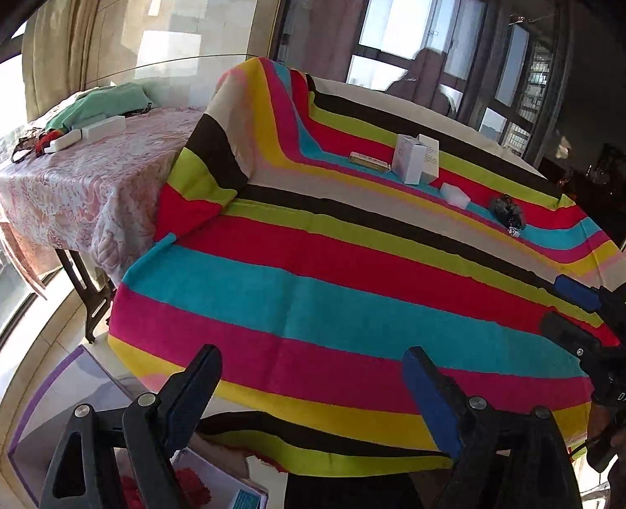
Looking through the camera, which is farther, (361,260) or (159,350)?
(361,260)

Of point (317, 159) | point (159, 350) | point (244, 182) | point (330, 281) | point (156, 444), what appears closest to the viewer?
point (156, 444)

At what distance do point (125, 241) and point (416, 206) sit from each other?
14.57 inches

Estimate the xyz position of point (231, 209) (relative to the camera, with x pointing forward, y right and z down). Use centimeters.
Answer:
(25.6, -8.4, -4.8)

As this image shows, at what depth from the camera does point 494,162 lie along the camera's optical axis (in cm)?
48.4

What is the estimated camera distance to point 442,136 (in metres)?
0.49

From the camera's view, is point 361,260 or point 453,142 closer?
point 361,260

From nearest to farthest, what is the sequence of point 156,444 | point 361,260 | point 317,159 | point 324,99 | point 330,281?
point 156,444 → point 330,281 → point 361,260 → point 317,159 → point 324,99

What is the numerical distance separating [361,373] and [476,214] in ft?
1.43

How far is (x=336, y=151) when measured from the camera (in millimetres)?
512

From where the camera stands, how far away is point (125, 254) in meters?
0.17

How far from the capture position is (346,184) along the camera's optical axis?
14.41 inches

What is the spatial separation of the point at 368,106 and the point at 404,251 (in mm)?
409

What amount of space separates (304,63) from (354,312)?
0.67 meters

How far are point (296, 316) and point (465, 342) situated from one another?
0.14 meters

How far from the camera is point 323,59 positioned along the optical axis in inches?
21.10

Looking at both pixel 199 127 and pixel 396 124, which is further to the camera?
pixel 396 124

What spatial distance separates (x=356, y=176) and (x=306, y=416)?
365mm

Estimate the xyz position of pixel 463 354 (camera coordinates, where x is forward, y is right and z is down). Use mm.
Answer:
(166, 119, 76)

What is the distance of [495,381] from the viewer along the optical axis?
148mm

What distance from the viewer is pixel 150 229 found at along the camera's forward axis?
20.4 cm

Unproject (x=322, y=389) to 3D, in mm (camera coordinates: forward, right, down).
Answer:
(132, 5, 76)

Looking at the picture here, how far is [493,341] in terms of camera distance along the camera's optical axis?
18.1 cm
